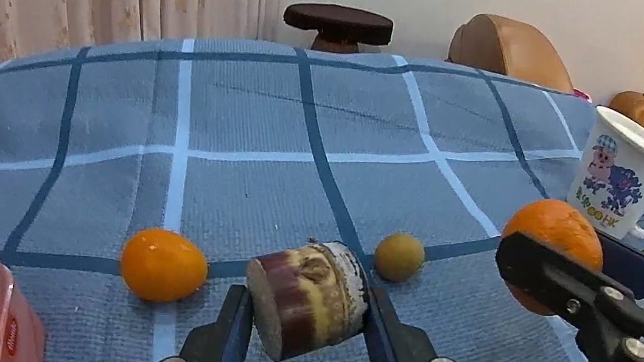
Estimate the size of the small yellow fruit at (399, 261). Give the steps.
Physical size ≈ 2.6 cm
Edges: (399, 233), (399, 281)
Apparent size = 281 - 233 = 48 px
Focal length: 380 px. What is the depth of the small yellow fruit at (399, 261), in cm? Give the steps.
Distance = focal length * physical size / apparent size = 380 * 2.6 / 48 = 20.6 cm
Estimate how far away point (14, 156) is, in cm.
24.5
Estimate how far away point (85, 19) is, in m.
0.987
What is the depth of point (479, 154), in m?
0.319
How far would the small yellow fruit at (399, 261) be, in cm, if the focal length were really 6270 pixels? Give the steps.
Distance = focal length * physical size / apparent size = 6270 * 2.6 / 48 = 339.6 cm
